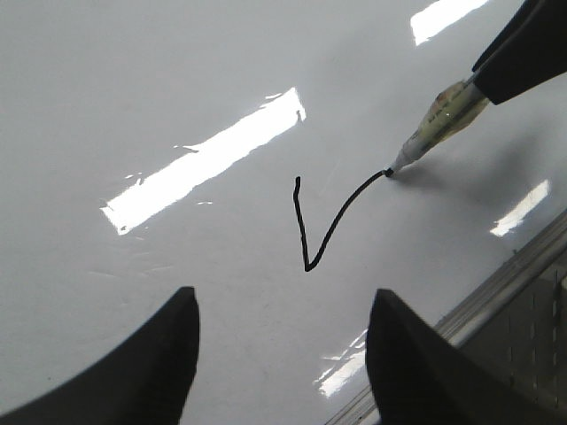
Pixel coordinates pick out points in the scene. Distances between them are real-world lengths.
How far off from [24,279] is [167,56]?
181 millimetres

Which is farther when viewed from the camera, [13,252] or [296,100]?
[296,100]

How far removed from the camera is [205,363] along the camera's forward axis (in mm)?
254

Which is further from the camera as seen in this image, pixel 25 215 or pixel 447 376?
pixel 25 215

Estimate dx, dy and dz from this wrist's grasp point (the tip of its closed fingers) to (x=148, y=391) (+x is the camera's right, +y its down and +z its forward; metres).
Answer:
(-0.023, 0.001, -0.041)

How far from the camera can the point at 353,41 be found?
36.6 centimetres

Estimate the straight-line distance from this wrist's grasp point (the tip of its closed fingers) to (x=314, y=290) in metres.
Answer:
0.169

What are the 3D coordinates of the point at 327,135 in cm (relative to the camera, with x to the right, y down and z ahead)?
(3.3, -4.5, 32.8)

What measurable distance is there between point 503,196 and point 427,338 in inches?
11.13

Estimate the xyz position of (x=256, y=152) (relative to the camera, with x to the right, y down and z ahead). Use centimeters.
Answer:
(-2.0, -3.0, 31.3)

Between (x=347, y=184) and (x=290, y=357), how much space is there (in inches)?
4.91

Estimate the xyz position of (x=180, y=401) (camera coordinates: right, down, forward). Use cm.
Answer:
(-2.3, 4.6, 9.8)

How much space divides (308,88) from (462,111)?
0.118m

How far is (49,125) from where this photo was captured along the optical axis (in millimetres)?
293

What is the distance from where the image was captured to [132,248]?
0.273 meters

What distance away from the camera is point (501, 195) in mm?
333

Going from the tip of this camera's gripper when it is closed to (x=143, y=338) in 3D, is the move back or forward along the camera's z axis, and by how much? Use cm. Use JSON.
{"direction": "back", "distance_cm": 3.3}

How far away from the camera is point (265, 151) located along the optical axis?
1.031 feet

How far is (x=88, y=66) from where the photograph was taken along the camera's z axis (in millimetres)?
314

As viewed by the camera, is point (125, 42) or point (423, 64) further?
point (423, 64)

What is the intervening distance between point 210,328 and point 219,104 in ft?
0.517

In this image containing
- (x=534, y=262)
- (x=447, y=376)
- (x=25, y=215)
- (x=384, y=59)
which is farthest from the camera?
(x=384, y=59)

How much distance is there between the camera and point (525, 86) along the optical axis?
0.248m

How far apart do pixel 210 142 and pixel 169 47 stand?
85 mm

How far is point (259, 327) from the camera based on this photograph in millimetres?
267

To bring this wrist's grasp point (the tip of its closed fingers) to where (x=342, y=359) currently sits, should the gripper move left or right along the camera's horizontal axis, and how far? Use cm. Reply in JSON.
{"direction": "right", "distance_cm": 3.6}

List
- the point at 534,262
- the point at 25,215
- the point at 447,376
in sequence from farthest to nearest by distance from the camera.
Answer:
the point at 534,262 → the point at 25,215 → the point at 447,376
